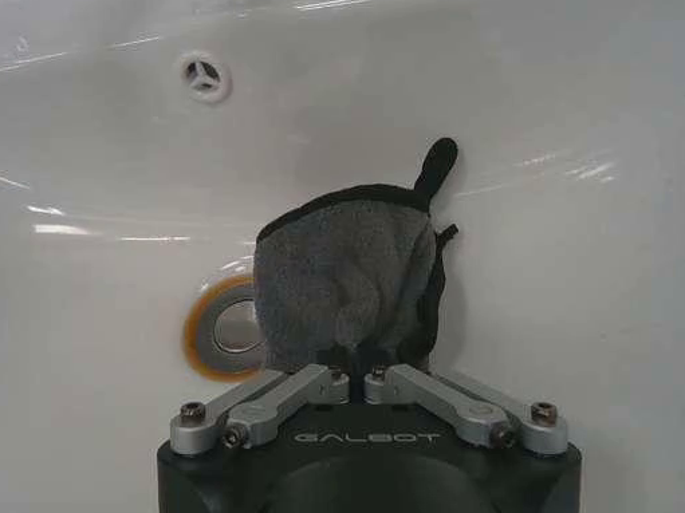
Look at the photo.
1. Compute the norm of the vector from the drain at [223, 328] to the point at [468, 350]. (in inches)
approx. 5.3 in
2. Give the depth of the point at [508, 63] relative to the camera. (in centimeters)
approx. 22.7 cm
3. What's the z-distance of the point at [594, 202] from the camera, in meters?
approx. 0.238 m
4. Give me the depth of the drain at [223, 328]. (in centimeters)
approx. 29.6 cm
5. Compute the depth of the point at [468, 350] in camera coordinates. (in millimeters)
approx. 248 mm
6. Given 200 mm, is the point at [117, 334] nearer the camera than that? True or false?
false
